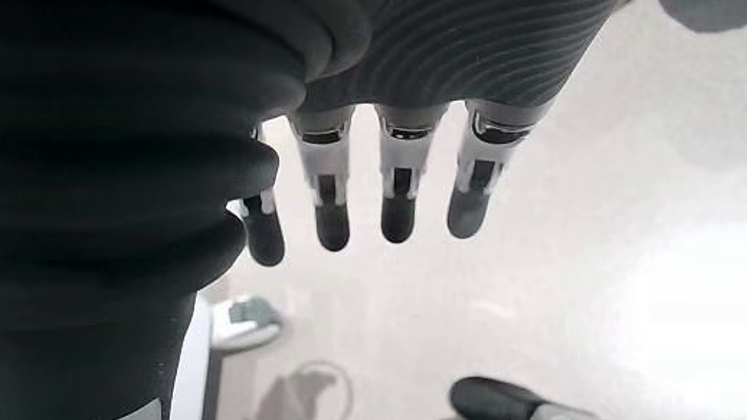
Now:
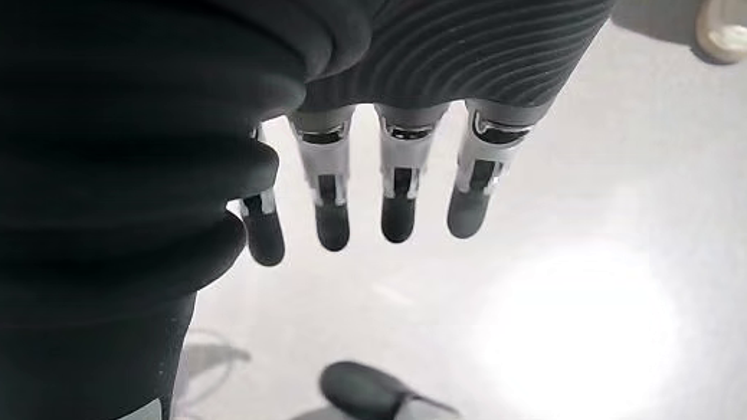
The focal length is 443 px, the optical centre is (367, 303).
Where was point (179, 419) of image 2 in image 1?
out of view
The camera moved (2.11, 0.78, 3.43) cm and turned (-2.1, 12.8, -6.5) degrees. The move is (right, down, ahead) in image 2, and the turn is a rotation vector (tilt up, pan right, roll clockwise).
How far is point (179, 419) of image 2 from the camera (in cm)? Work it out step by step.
Same point in image 1: out of view, so can't triangulate
Estimated depth ≈ 55.5 cm
